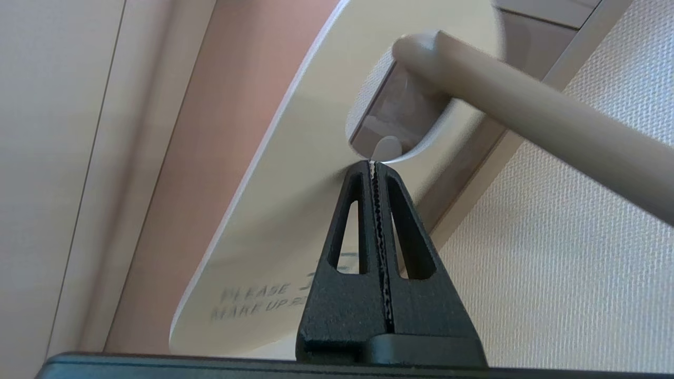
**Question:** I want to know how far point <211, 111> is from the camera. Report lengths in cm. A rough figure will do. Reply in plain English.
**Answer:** The camera is 47 cm from point <211, 111>.

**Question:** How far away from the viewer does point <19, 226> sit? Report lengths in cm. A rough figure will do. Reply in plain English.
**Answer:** I'd estimate 42 cm.

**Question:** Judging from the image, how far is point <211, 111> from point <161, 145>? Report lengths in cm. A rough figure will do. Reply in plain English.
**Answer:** 15 cm

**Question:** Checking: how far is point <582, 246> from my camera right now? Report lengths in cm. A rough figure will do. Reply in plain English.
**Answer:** About 14 cm.

